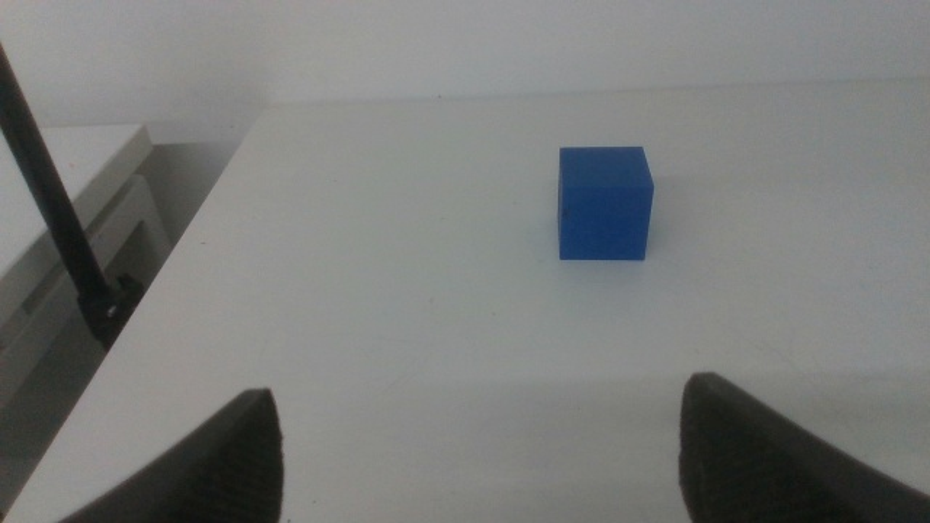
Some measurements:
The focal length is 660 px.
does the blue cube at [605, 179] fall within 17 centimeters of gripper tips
No.
